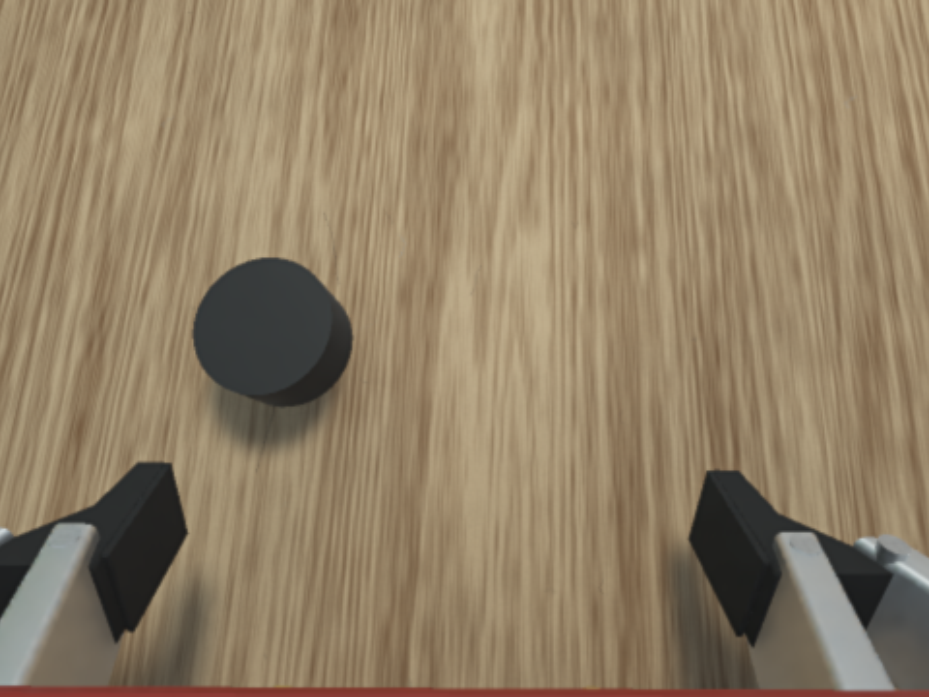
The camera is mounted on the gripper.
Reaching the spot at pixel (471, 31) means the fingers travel 9 millimetres right, 89 millimetres up and 113 millimetres forward.
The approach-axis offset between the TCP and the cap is 36 millimetres.
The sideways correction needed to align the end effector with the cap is 42 millimetres left.
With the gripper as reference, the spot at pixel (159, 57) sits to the left.
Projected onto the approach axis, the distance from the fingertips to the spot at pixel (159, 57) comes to 122 millimetres.
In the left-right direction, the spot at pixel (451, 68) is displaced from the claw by 3 millimetres right.
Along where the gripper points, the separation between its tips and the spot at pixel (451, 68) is 105 millimetres.
